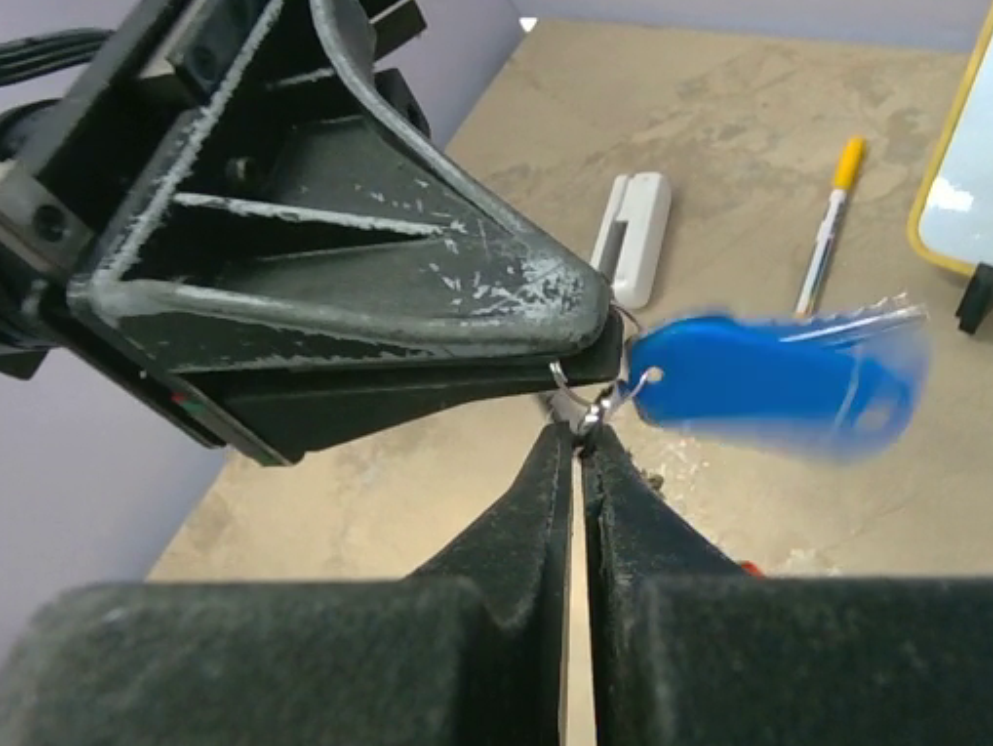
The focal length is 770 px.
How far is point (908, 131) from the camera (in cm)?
50.1
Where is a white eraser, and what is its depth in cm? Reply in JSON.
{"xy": [636, 213], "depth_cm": 53.7}
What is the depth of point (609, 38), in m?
0.690
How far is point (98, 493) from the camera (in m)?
0.602
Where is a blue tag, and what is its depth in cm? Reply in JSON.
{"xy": [740, 397], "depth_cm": 13.0}
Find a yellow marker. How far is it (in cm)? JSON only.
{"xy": [849, 165], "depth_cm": 49.8}
